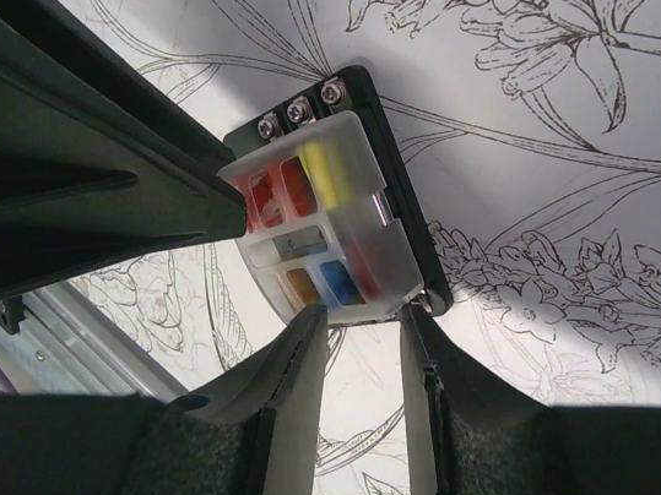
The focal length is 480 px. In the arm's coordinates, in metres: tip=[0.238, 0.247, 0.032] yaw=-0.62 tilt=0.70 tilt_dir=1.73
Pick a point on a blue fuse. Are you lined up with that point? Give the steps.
Blue fuse: at (334, 271)
Spot straight below the gripper: (351, 314)
Gap right in the picture ≈ -0.004 m
Gap up in the picture ≈ 0.016 m
Picture right, in the arm's axes = (cos(yaw), sin(yaw)) = (cos(-0.62), sin(-0.62)) = (0.814, -0.581)
Picture up, in the arm's axes = (-sin(yaw), cos(yaw)) = (0.581, 0.814)
Move = gap right × picture right + gap up × picture up = -0.004 × (0.814, -0.581) + 0.016 × (0.581, 0.814) = (0.006, 0.015) m
New position = tip + move = (0.238, 0.247) + (0.006, 0.015) = (0.244, 0.262) m
Length of the move = √(0.006² + 0.015²) = 0.016 m
Lined up (within 0.02 m)? 0.016 < 0.02, so yes
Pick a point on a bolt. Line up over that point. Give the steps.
Bolt: at (334, 88)
Spot straight below the gripper: (351, 314)
Gap right in the picture ≈ -0.016 m
Gap up in the picture ≈ 0.064 m
Picture right, in the arm's axes = (cos(yaw), sin(yaw)) = (cos(-0.62), sin(-0.62)) = (0.814, -0.581)
Picture up, in the arm's axes = (-sin(yaw), cos(yaw)) = (0.581, 0.814)
Move = gap right × picture right + gap up × picture up = -0.016 × (0.814, -0.581) + 0.064 × (0.581, 0.814) = (0.024, 0.061) m
New position = tip + move = (0.238, 0.247) + (0.024, 0.061) = (0.262, 0.308) m
Length of the move = √(0.024² + 0.061²) = 0.066 m
Lined up before moving (within 0.02 m)? 0.066 ≥ 0.02, so no
